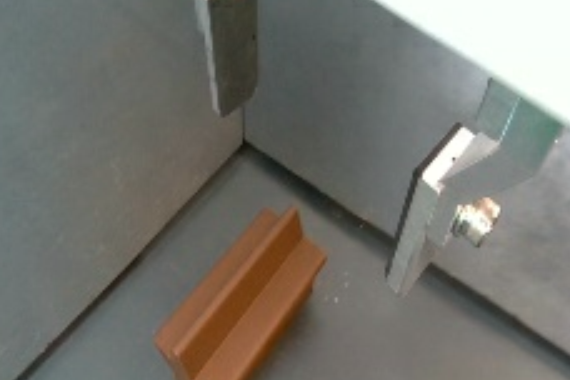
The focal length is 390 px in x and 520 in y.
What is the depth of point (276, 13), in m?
0.330
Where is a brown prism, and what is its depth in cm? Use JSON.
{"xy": [231, 321], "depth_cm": 22.2}
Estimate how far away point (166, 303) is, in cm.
27.4
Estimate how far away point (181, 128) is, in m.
0.309
